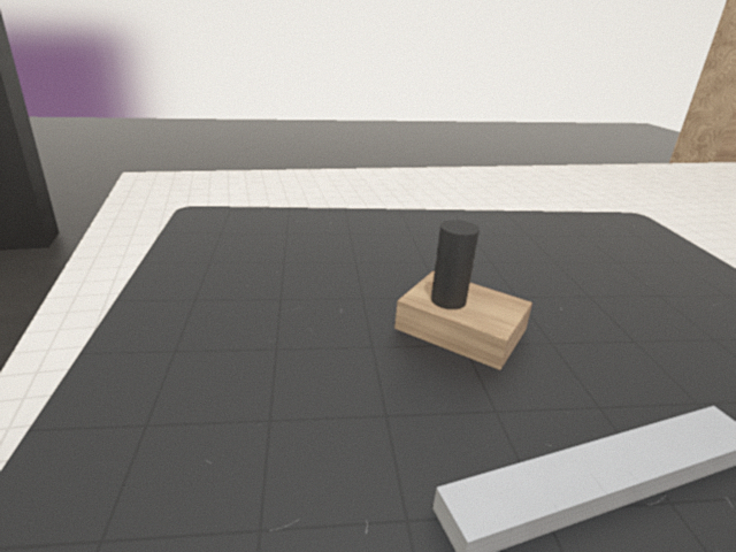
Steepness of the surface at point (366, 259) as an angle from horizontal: 0°
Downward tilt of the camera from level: 28°
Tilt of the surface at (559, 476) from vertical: 90°
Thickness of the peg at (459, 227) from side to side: 2 centimetres
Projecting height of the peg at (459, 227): 5 centimetres
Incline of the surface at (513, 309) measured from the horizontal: 0°
